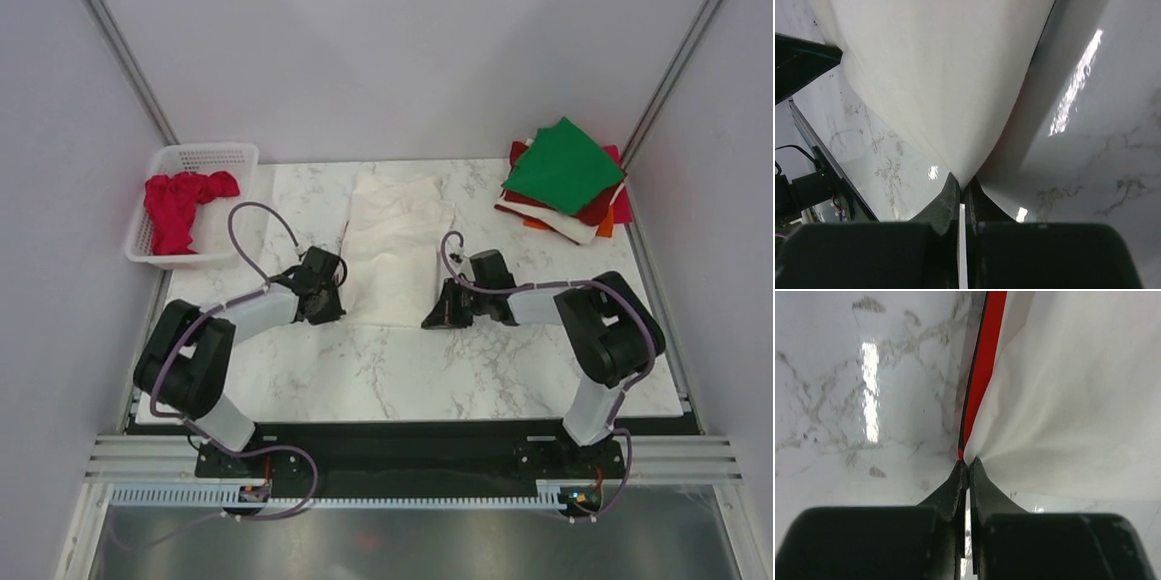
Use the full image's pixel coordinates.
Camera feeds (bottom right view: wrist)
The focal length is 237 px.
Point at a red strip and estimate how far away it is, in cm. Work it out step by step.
Position in the image: (987, 369)
Edge pixels: (970, 372), (991, 376)
Span in pixels = sqrt((991 - 970)**2 + (376 - 372)**2) = 21 px
Physical span ~ 1.2 cm
Distance from the camera = focal length * physical span / span in pixels = 237 * 1.2 / 21 = 13.5 cm
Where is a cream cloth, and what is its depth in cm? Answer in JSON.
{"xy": [1064, 399], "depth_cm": 14.6}
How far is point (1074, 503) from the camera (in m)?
0.186
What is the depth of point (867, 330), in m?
0.115
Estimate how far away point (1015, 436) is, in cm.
14.9
